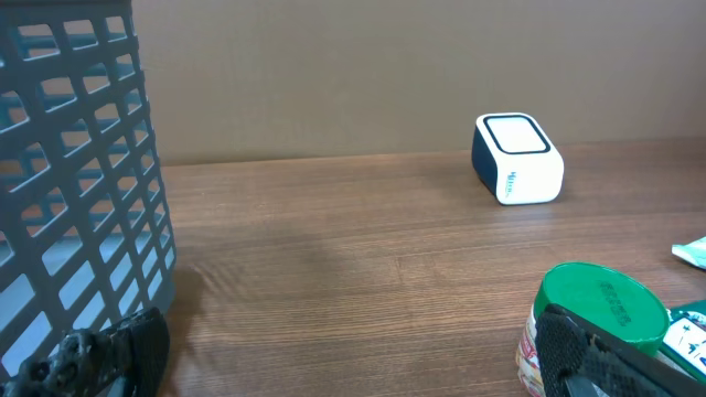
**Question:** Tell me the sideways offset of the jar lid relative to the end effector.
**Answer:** Right: 14.8 cm

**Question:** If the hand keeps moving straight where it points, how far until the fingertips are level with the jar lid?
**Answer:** Approx. 10.8 cm

